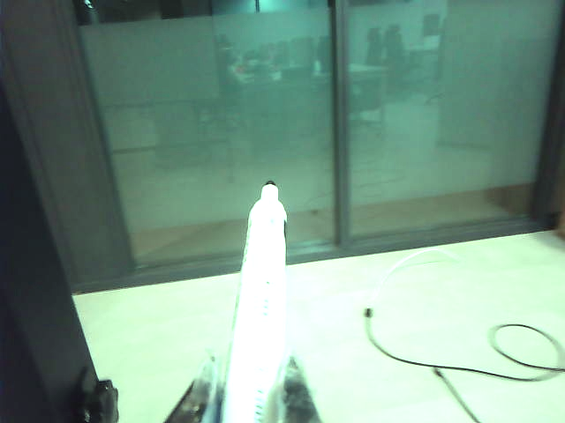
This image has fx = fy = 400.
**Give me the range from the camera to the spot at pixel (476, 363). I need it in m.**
1.37

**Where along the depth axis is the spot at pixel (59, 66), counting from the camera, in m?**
1.55

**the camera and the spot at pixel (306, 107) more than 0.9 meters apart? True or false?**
True

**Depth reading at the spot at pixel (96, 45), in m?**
1.55

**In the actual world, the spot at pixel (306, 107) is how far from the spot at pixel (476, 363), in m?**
1.18

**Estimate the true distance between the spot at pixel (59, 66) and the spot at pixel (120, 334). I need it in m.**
1.06

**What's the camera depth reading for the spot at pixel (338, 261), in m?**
1.97

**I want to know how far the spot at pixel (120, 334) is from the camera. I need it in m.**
1.56

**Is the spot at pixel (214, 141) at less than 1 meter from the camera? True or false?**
False

